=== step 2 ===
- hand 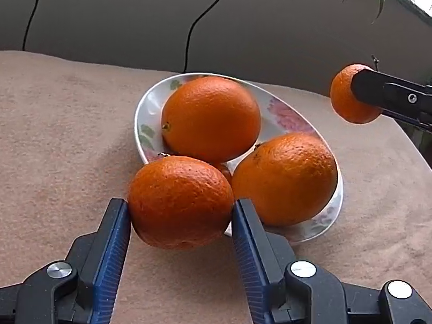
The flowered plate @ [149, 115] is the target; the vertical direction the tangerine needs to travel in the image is up.
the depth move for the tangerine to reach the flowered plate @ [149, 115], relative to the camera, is farther
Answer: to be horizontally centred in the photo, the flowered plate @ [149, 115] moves right.
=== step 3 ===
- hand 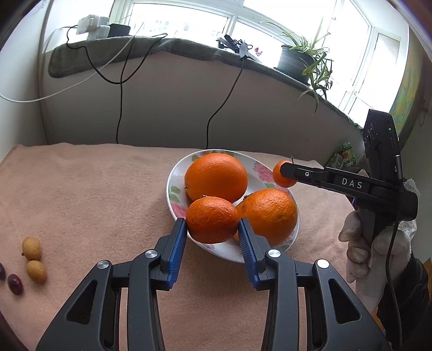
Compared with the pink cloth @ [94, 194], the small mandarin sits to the right in the photo.
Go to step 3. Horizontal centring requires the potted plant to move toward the left.
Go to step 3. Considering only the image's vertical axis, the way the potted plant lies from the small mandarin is up.
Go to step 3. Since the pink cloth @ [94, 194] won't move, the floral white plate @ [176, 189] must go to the left in the image to meet it.
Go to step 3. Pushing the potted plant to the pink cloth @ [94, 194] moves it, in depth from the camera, closer
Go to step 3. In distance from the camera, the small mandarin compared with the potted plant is closer.
